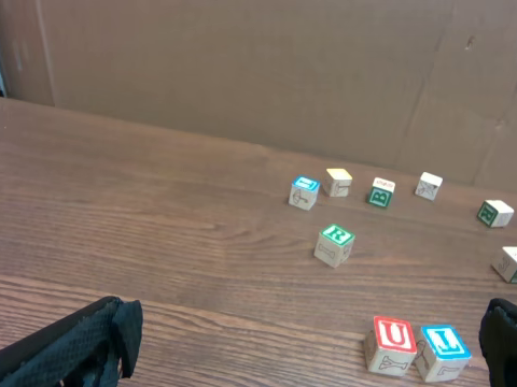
Input: Forward distance along the tool axis, fingertips to the blue letter cube at 444,344? In cm, please.
Output: Approximately 12.2 cm
Input: Give me the in-plane correction for aiming the gripper at the blue letter cube at 444,344. In cm, please.
Output: Right by 11.5 cm; down by 15.2 cm
